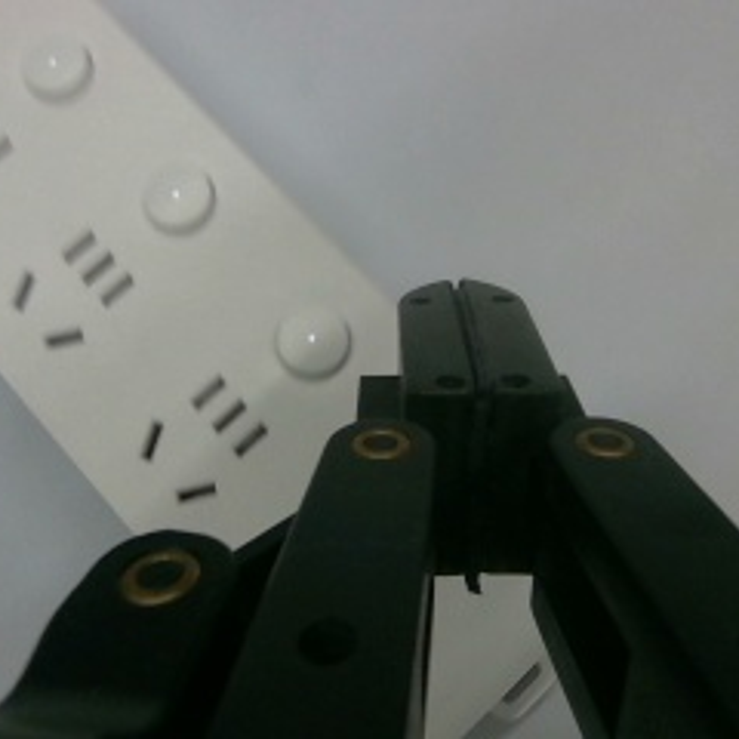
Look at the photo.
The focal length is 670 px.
- breadth of the round white button at x=312, y=331 (m): 0.014
- the round white button at x=312, y=331 observed depth (m): 0.137
